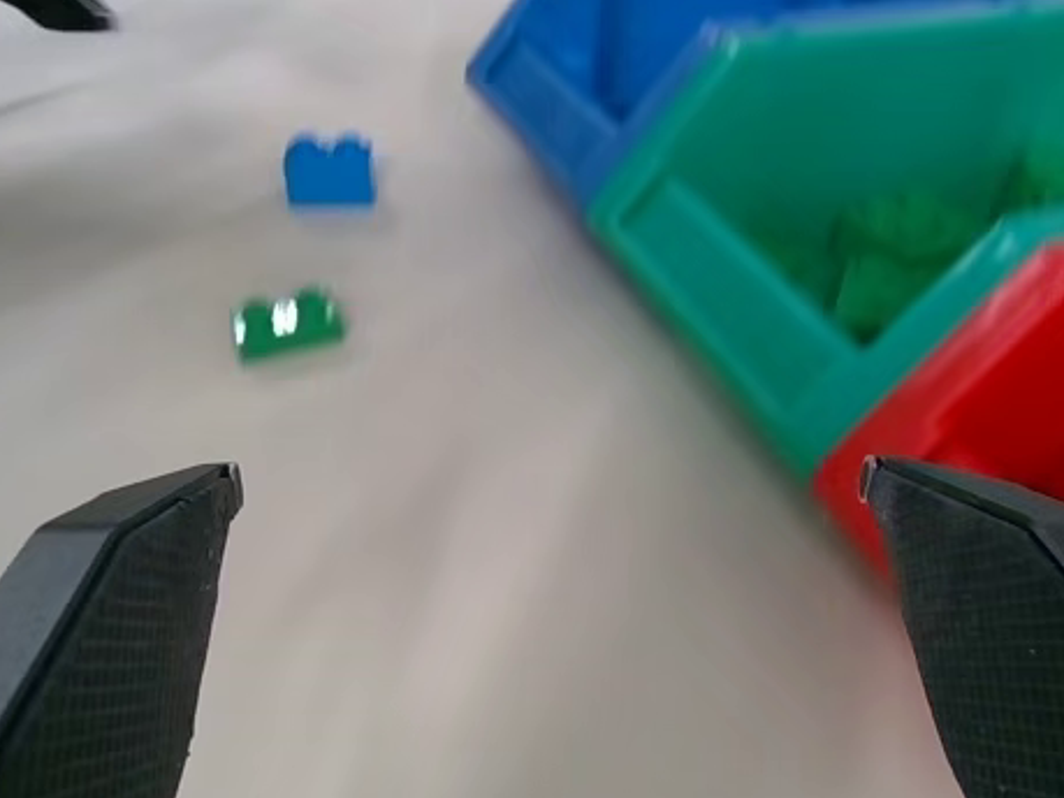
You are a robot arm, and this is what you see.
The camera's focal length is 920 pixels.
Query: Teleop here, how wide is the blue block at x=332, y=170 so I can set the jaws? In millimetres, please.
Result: ~33 millimetres
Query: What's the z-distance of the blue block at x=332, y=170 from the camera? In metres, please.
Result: ~0.336 metres
